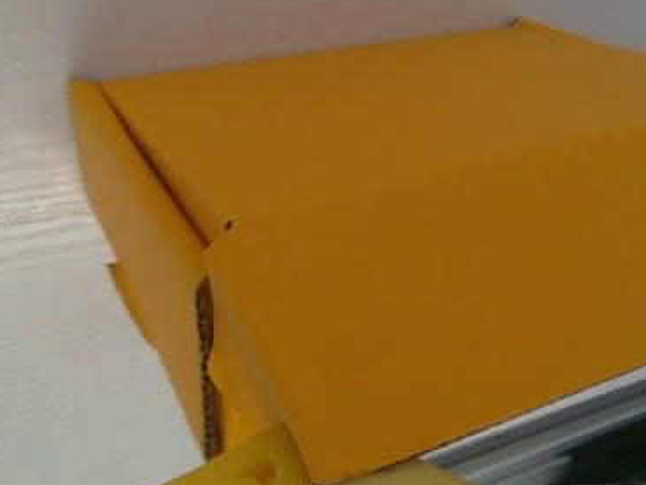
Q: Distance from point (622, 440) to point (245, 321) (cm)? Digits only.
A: 44.2
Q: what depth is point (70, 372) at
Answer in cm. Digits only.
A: 22.5
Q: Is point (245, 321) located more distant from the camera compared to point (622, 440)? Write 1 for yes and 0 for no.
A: 0
